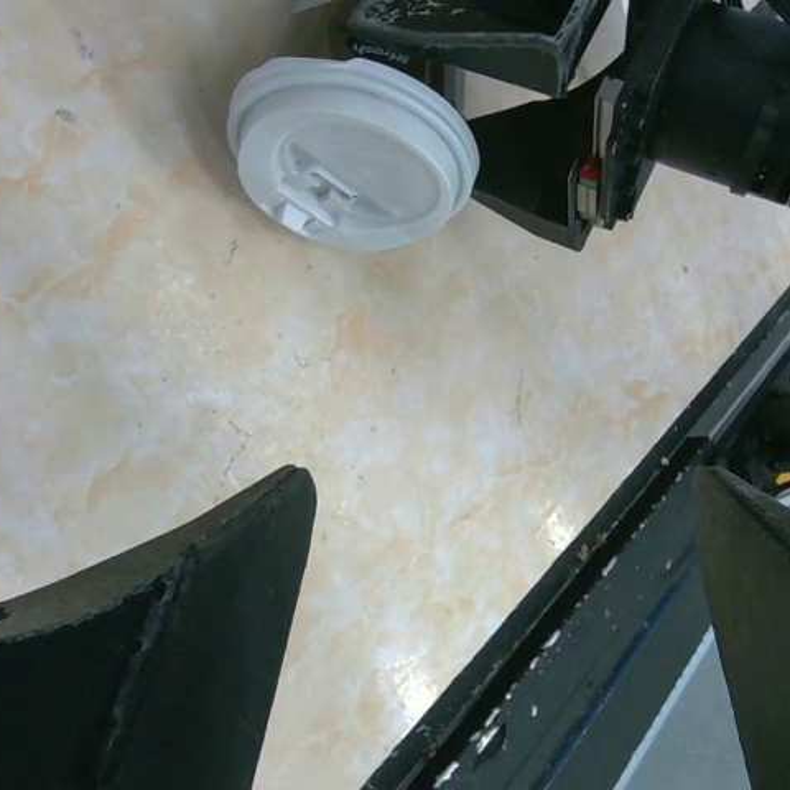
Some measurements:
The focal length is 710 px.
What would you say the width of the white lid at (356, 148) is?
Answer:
~8.6 centimetres.
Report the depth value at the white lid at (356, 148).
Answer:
~23.8 centimetres.
